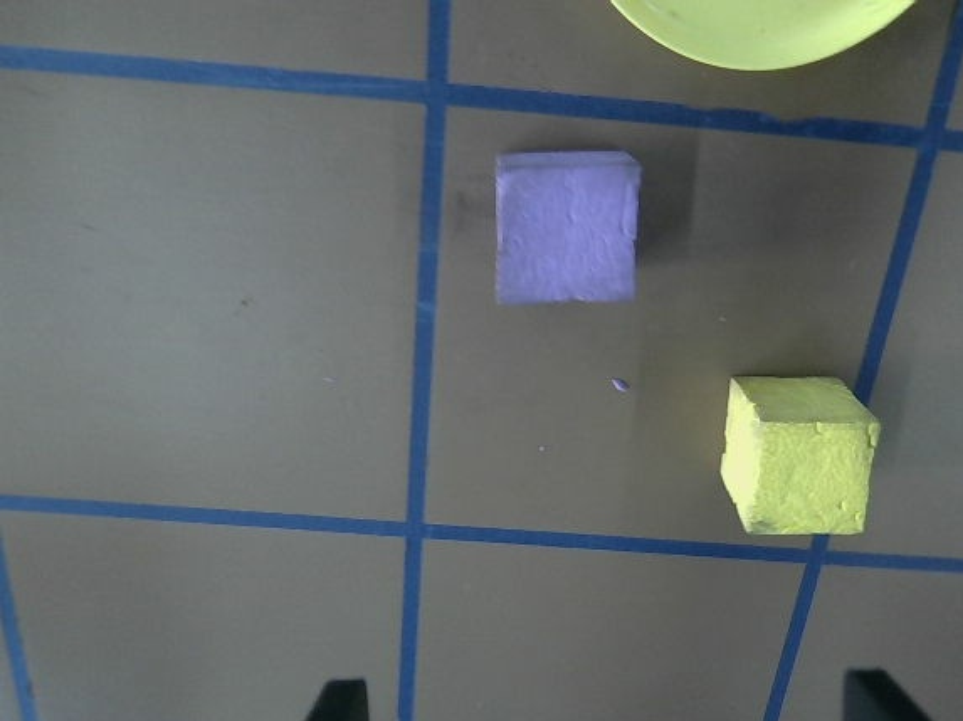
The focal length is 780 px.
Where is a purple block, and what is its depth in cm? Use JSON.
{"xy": [565, 202], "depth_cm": 33.0}
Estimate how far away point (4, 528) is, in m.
0.451
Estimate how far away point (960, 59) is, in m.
0.365
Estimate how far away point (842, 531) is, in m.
0.389
